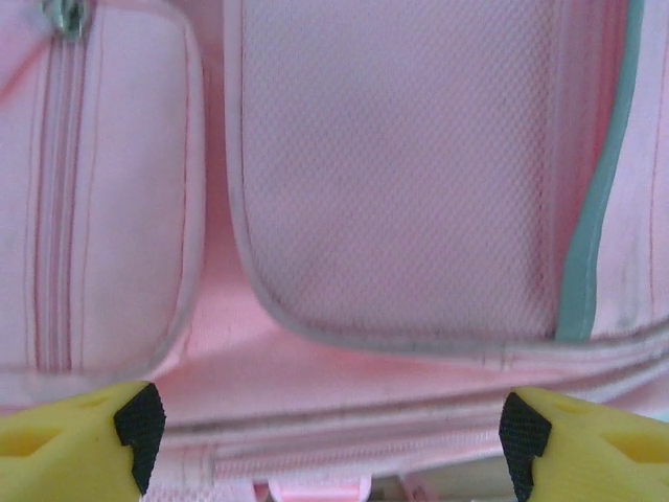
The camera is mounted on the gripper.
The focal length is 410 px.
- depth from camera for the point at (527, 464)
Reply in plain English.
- The z-distance from the camera to the point at (527, 464) is 0.08m.
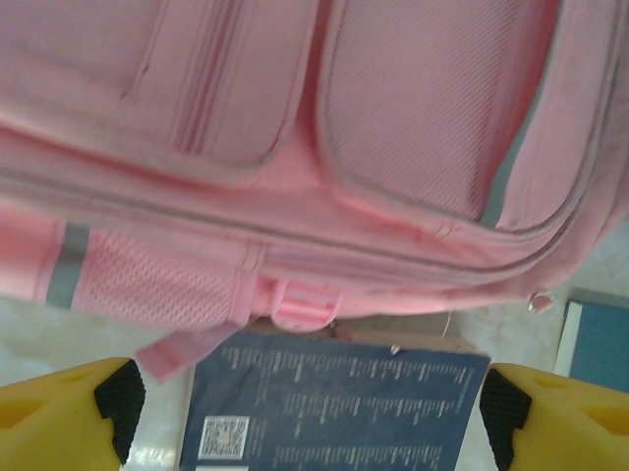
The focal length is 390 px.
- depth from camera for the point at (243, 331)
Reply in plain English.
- The z-distance from the camera to the point at (243, 331) is 0.21m.
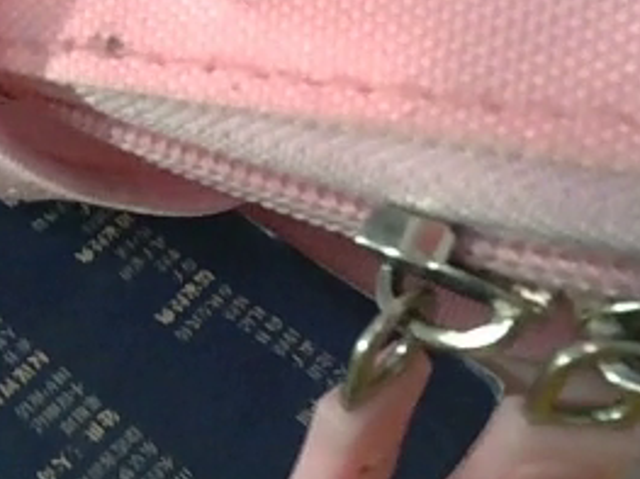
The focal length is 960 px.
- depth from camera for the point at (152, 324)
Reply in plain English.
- The z-distance from the camera to the point at (152, 324) is 0.14m.
